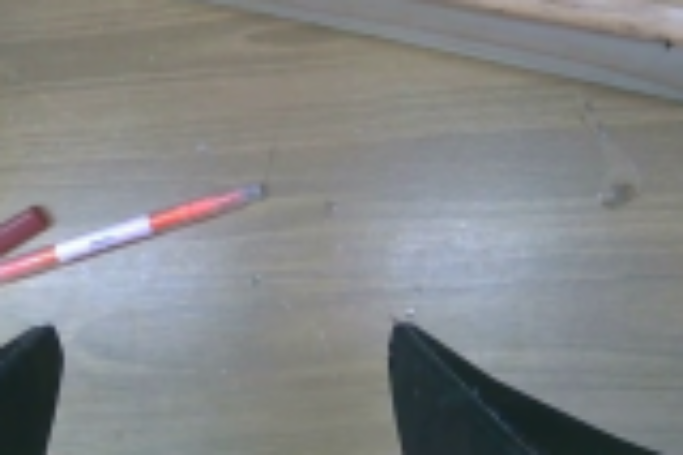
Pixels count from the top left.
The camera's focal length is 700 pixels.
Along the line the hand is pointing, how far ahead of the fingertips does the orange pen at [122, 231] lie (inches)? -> 5.5 inches.
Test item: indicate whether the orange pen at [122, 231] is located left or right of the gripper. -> Left.
